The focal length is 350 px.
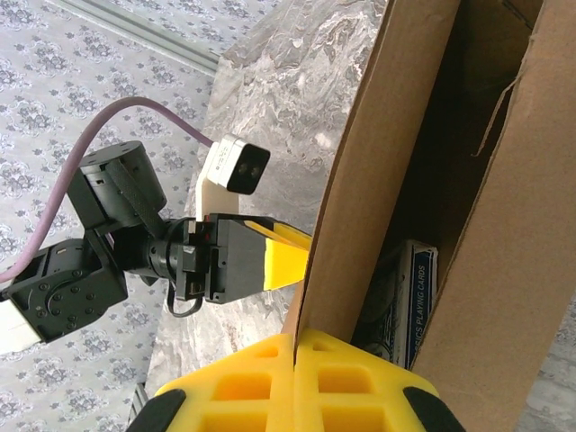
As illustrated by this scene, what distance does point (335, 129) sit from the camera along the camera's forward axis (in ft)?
1.152

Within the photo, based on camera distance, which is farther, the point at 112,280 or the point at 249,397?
the point at 112,280

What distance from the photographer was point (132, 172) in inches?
11.19

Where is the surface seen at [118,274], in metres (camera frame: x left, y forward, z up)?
(0.150, 0.307, -0.051)

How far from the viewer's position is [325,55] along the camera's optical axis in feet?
1.308

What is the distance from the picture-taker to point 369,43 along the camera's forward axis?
0.335 meters

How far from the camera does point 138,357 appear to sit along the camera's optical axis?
0.749 m

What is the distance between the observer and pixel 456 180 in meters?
0.218

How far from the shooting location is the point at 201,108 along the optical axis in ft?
2.646

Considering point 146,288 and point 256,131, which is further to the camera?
point 146,288

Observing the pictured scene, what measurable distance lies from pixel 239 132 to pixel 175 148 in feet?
0.902

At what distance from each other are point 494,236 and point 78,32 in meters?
0.816

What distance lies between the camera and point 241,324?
1.392ft

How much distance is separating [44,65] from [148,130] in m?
0.207

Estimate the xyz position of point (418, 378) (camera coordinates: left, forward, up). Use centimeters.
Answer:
(-2.5, 6.7, -3.1)

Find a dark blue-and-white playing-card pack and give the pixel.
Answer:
(409, 297)

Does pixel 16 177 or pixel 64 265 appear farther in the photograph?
pixel 16 177

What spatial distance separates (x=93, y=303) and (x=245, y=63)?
476 millimetres
